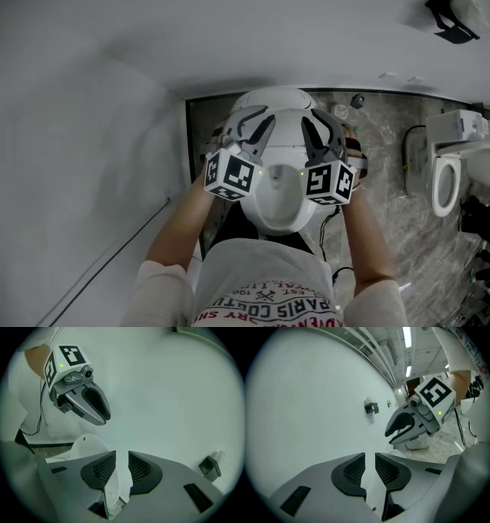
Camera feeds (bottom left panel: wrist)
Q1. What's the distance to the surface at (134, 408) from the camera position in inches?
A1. around 15.3 inches

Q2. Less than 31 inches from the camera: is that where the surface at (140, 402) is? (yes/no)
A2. yes

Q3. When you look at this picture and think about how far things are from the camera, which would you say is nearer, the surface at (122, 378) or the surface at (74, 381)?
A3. the surface at (74, 381)

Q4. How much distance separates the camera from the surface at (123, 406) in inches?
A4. around 16.3 inches

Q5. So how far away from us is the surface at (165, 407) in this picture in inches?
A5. around 12.7 inches

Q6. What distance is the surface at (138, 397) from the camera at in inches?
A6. around 15.0 inches

